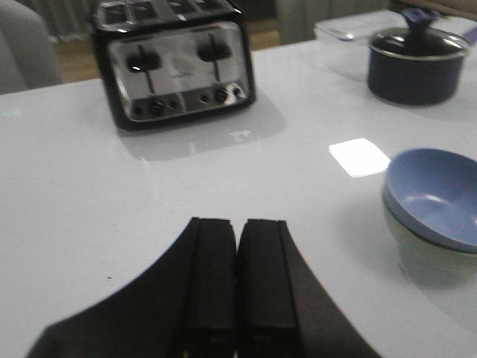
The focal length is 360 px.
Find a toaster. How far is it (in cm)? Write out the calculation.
Position in the image: (172, 63)
Opposite edges: (98, 68), (250, 47)
Size in pixels = sqrt((250 - 98)^2 + (68 - 47)^2) = 153 px
Physical size ≈ 24.7 cm
Distance from the camera = focal length * physical size / size in pixels = 360 * 24.7 / 153 = 58.1 cm
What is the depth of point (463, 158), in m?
0.408
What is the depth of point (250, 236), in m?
0.106
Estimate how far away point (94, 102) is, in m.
0.776
